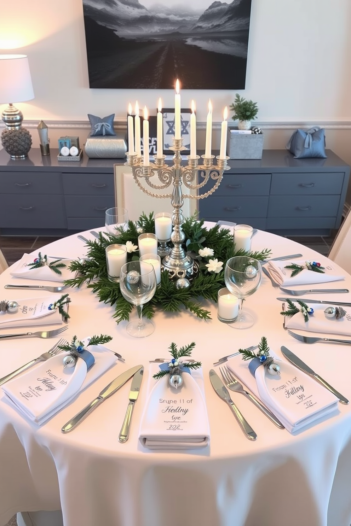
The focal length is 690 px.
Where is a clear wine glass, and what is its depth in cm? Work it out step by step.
Location: (138, 293)
Endpoints: (136, 261), (141, 337)
Apparent span = √((141 − 136)² + (337 − 261)²) = 76 px
Physical span ≈ 17.2 cm
Depth = focal length × physical span / apparent span = 690 × 17.2 / 76 = 156.2 cm
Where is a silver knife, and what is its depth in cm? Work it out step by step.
Location: (100, 398)
Endpoints: (62, 431), (141, 365)
Apparent span = √((141 − 62)² + (431 − 365)²) = 103 px
Physical span ≈ 21.0 cm
Depth = focal length × physical span / apparent span = 690 × 21.0 / 103 = 140.7 cm
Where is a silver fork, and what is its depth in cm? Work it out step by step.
Location: (248, 395)
Endpoints: (219, 368), (283, 428)
Apparent span = √((283 − 219)² + (428 − 368)²) = 88 px
Physical span ≈ 18.2 cm
Depth = focal length × physical span / apparent span = 690 × 18.2 / 88 = 142.7 cm
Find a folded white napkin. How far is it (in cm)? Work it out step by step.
Location: (287, 393)
Endpoints: (229, 362), (328, 414)
Apparent span = √((328 − 229)² + (414 − 362)²) = 112 px
Physical span ≈ 22.5 cm
Depth = focal length × physical span / apparent span = 690 × 22.5 / 112 = 138.6 cm
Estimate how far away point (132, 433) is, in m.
1.337
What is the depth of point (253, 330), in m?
1.608
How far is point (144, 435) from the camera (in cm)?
130.5
